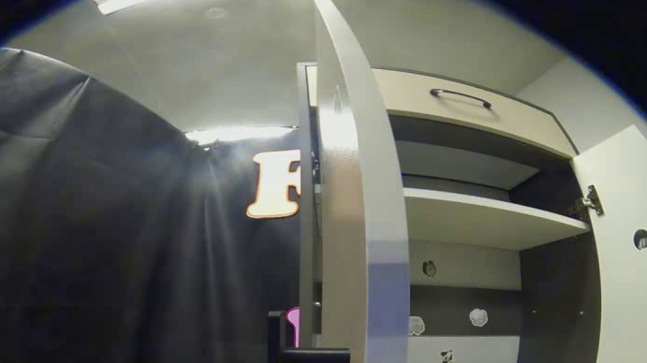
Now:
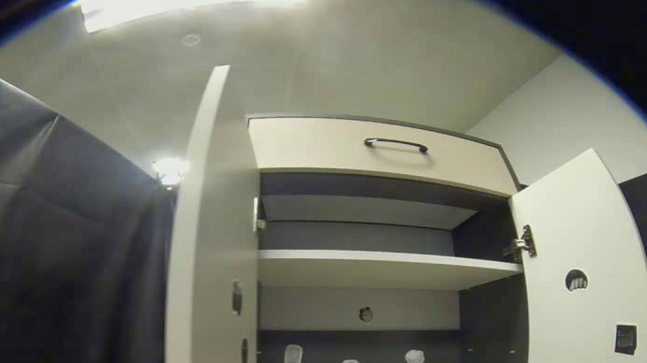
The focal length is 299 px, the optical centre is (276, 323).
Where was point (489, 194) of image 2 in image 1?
[552, 153]
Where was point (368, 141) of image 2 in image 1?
[434, 91]
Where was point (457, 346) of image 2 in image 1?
[519, 308]
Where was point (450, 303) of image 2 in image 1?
[512, 263]
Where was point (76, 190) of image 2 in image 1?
[110, 143]
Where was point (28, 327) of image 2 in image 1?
[58, 286]
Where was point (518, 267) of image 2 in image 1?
[586, 225]
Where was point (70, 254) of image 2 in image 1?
[105, 208]
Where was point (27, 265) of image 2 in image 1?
[57, 217]
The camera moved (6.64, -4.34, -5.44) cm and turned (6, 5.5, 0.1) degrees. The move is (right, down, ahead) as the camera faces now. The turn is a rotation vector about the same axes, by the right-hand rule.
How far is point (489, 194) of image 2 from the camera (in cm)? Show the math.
Match in image 1: (552, 153)
Lens distortion: too large to triangulate
Estimated depth ≈ 40.0 cm
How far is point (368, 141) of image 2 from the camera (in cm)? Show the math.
Match in image 1: (434, 91)
Lens distortion: too large to triangulate
Estimated depth ≈ 39.6 cm
